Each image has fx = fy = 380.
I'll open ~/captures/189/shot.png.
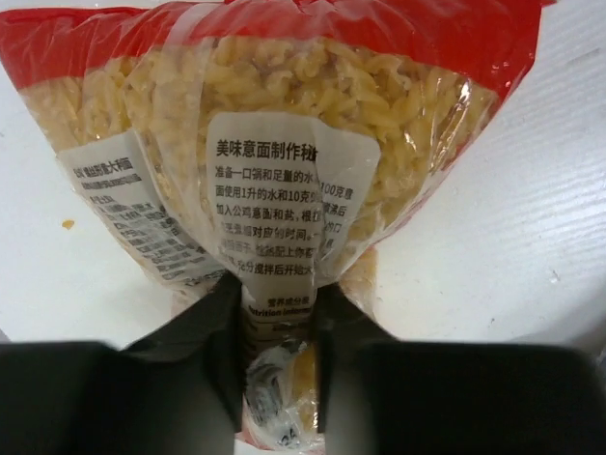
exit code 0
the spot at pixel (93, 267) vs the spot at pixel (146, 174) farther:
The spot at pixel (93, 267).
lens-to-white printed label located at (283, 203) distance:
91 millimeters.
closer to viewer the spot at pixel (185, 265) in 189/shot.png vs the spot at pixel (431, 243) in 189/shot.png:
The spot at pixel (185, 265) in 189/shot.png.
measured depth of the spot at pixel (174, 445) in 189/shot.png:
66 millimeters.
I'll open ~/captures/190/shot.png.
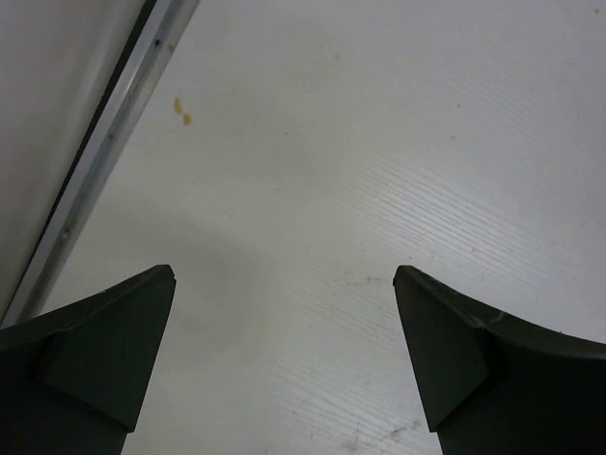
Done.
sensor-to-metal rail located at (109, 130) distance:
264 millimeters.
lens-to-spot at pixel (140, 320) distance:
116 millimeters.
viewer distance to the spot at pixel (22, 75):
229 millimeters.
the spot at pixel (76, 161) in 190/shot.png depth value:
268 millimeters.
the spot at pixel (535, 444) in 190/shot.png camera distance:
67 millimeters.
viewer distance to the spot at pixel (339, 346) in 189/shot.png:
72 millimeters.
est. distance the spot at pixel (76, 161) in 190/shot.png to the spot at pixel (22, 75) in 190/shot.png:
61 millimeters.
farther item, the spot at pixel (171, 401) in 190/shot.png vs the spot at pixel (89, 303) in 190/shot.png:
The spot at pixel (171, 401) in 190/shot.png.
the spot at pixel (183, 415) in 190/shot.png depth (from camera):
268 millimeters.
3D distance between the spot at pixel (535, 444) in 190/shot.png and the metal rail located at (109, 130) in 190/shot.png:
286 millimeters.
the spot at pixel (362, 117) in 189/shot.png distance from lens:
89 millimeters.
